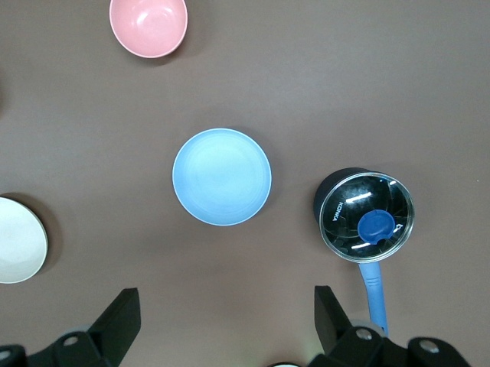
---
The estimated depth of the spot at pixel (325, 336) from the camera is 12.8 cm.
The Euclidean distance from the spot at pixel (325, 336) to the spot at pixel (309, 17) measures 56.3 cm.
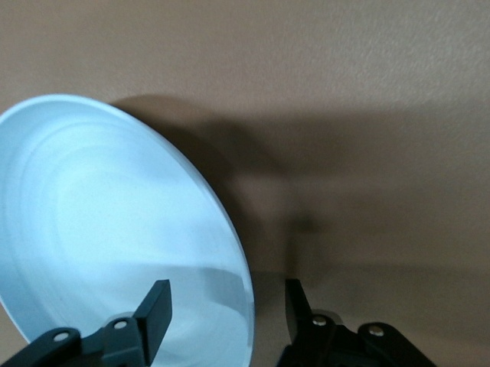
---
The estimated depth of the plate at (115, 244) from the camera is 19.0 cm.
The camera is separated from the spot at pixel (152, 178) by 16.6 cm.
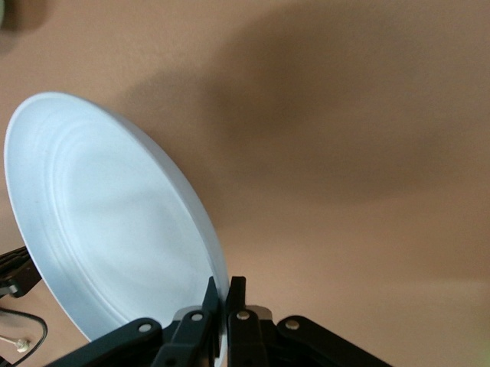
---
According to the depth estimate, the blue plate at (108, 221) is 23.4 cm from the camera.
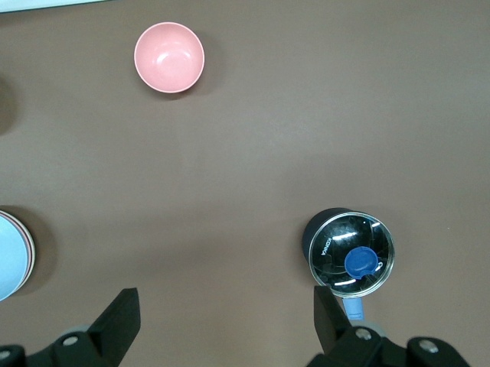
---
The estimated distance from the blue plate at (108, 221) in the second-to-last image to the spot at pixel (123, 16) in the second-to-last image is 19.0 cm.
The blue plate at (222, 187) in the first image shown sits 61.9 cm from the camera.
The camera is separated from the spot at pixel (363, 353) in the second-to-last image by 9.3 cm.
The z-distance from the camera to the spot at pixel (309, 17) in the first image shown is 54.1 cm.
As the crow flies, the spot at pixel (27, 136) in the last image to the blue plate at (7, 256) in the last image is 25.7 cm.
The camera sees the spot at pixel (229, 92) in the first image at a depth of 57.6 cm.
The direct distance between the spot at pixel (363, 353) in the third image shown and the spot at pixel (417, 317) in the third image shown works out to 34.2 cm.
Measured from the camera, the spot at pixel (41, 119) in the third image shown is 18.4 cm away.
